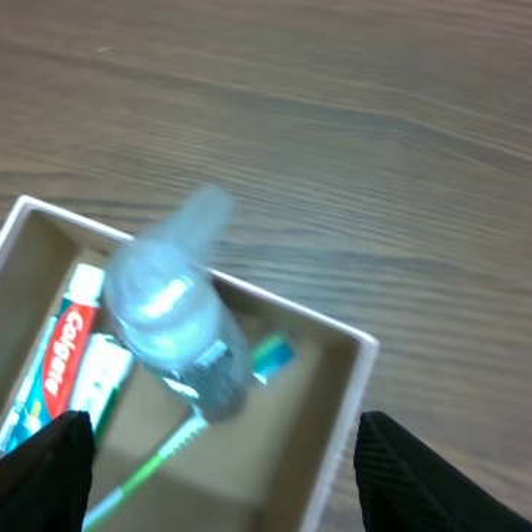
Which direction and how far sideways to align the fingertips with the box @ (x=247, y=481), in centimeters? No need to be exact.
2 centimeters to the right.

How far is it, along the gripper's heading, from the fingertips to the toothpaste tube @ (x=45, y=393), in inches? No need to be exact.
Around 6 inches.

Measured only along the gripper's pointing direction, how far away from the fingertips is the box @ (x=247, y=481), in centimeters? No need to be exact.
Around 15 centimeters.

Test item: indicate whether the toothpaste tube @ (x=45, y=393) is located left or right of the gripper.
Left.

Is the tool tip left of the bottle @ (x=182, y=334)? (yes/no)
No.

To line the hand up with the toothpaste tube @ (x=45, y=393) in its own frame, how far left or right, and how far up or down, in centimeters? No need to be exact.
10 centimeters to the left; 11 centimeters down.

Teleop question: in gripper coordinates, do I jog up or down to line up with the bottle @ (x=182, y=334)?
Down.

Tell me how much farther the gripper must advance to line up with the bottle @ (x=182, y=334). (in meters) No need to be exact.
Around 0.09 meters.

